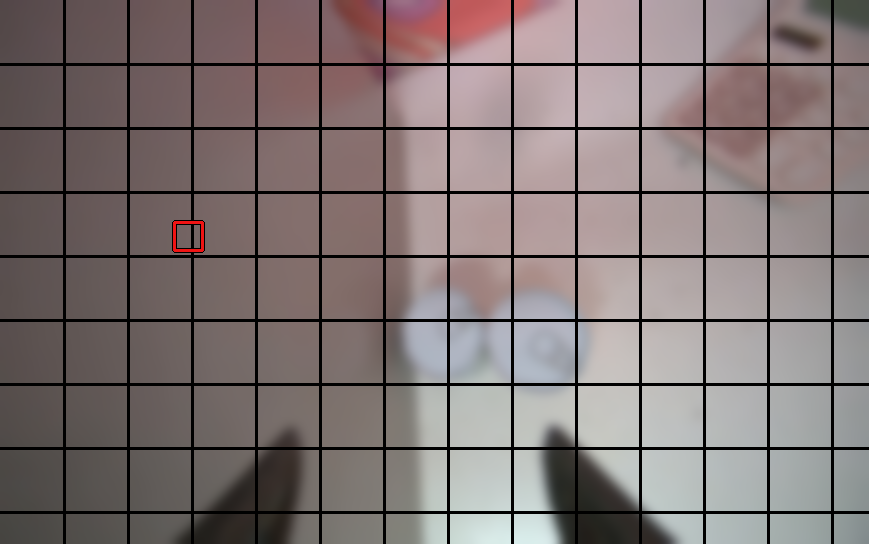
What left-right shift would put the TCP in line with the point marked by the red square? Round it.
0.10 m left
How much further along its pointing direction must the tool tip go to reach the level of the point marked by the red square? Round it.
0.06 m
